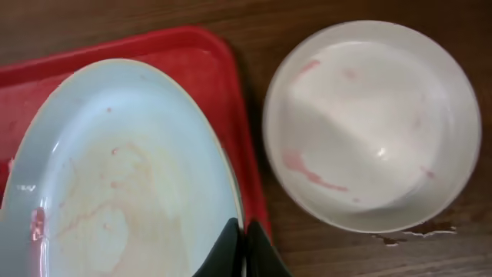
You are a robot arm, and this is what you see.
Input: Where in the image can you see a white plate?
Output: (x=372, y=122)
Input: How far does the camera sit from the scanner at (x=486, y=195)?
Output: can't see any scanner
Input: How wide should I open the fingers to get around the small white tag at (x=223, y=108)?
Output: no small white tag in this image
